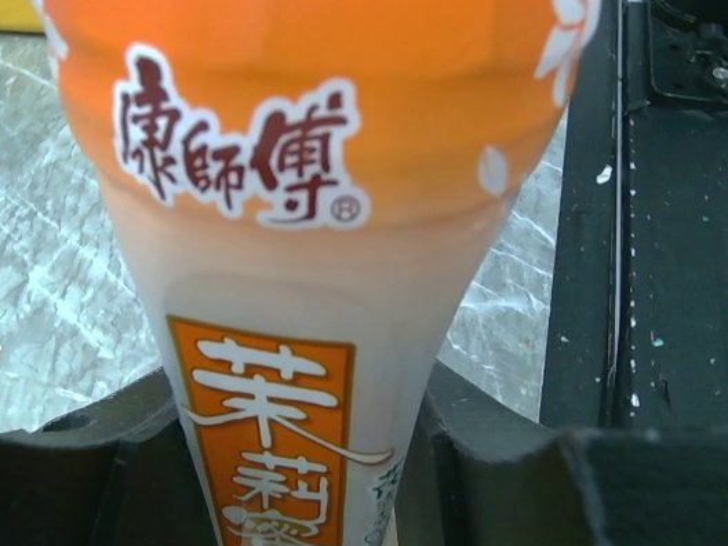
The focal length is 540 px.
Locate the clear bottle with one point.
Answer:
[316,138]

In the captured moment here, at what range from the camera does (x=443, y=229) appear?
0.05m

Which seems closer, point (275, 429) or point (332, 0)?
point (332, 0)

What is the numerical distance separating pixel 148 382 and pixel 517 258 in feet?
0.72

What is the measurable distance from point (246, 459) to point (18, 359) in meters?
0.23

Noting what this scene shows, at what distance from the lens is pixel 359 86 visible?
0.04m

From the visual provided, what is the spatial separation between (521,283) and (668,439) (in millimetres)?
241

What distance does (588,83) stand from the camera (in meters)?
0.36

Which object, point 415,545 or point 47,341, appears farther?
point 47,341

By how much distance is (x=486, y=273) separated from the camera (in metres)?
0.27

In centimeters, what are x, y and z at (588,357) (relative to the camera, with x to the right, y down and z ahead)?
(10.3, 3.9, 25.2)

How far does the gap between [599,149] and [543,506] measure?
321 millimetres

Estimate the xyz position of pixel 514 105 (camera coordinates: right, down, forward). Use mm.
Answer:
(13, -15, 47)

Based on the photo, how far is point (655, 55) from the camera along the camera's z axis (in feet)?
1.16

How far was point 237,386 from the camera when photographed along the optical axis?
68mm

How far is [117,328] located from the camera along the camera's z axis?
26.0 cm

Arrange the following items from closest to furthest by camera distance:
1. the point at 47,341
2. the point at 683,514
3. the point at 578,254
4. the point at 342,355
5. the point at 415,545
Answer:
the point at 683,514
the point at 342,355
the point at 415,545
the point at 47,341
the point at 578,254

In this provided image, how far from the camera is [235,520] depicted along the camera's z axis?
0.306 ft
